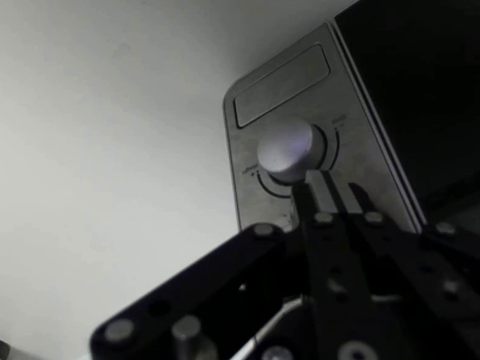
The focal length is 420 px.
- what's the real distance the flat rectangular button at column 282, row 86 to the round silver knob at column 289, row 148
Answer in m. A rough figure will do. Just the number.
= 0.05
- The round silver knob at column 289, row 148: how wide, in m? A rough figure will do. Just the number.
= 0.03
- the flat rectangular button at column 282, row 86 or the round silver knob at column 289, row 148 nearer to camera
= round silver knob
